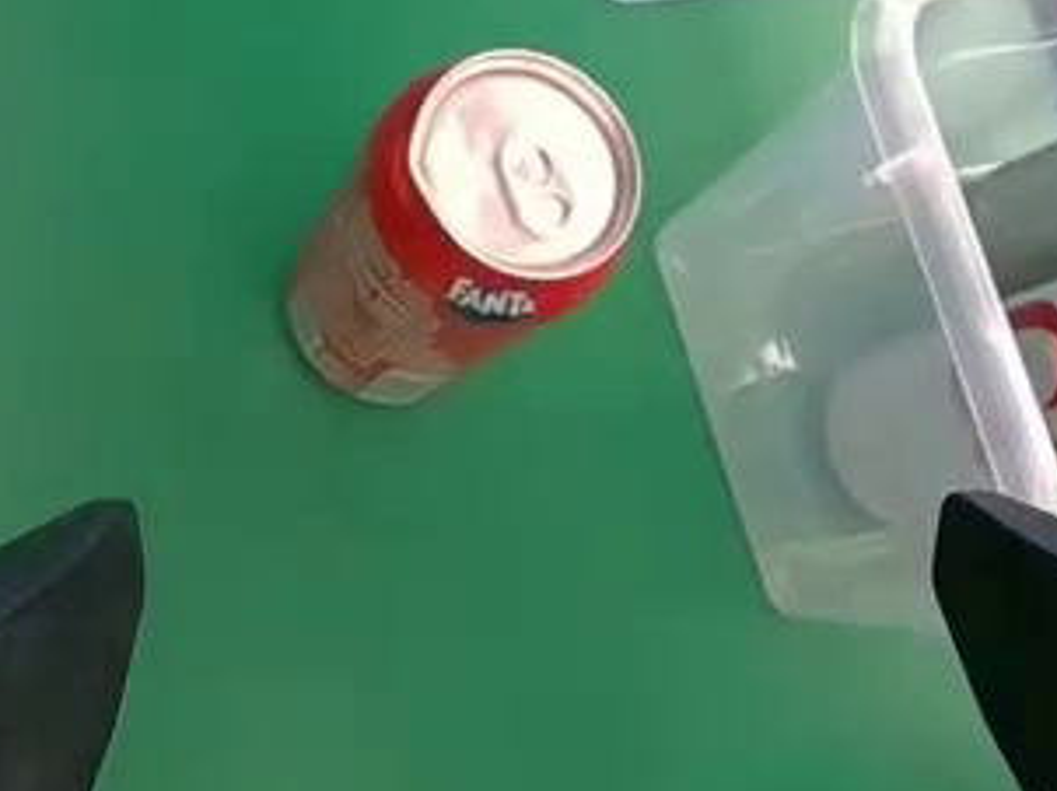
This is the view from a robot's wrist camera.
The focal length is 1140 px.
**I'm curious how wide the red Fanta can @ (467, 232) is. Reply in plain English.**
Just about 5.9 cm.

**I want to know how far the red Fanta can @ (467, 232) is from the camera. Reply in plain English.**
It's roughly 24.9 cm from the lens.

